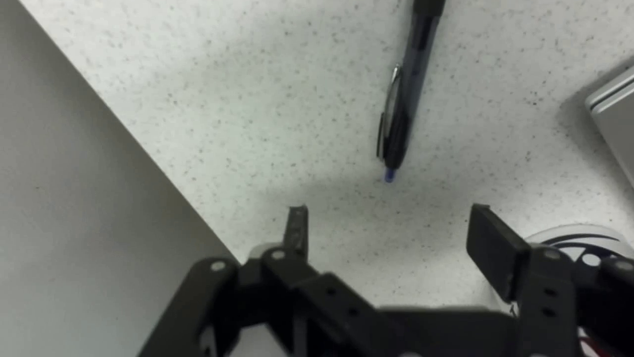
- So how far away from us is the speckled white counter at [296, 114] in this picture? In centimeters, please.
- About 17.5 centimeters
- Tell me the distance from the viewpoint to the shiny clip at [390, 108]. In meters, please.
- About 0.171 meters
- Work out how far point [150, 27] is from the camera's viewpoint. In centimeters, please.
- About 15.3 centimeters
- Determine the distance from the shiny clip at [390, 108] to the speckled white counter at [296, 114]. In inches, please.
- About 1.7 inches
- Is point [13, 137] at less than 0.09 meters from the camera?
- No
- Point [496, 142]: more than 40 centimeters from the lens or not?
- No
